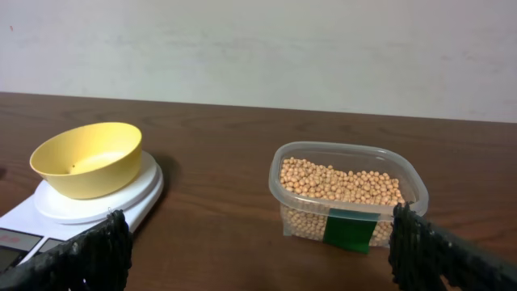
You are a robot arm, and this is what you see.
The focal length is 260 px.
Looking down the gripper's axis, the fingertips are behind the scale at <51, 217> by 15.0 centimetres.
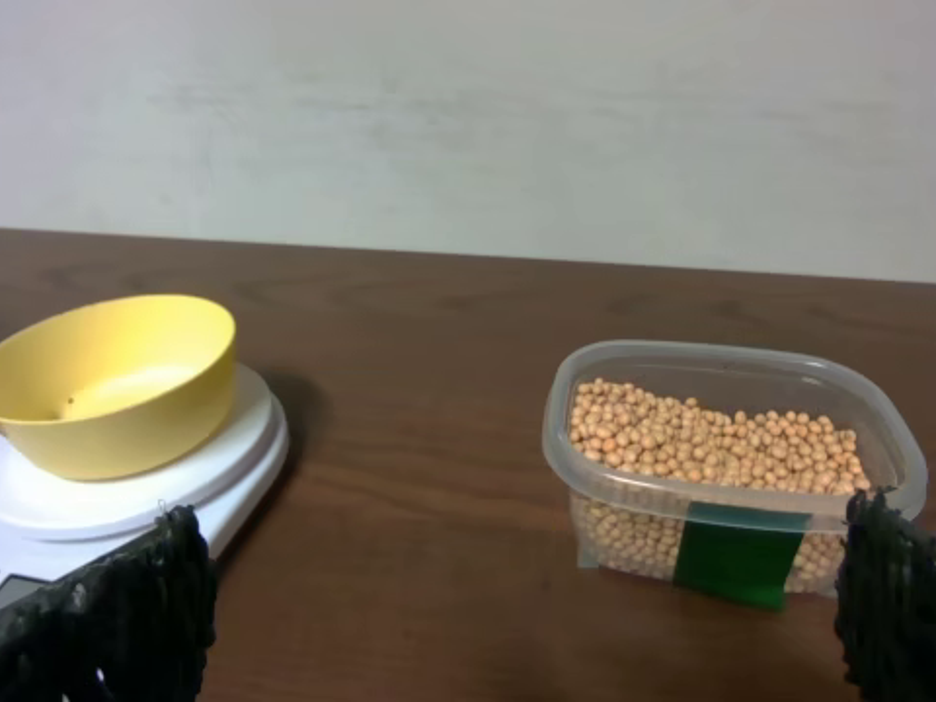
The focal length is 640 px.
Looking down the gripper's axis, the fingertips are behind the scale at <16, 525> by 15.0 centimetres.
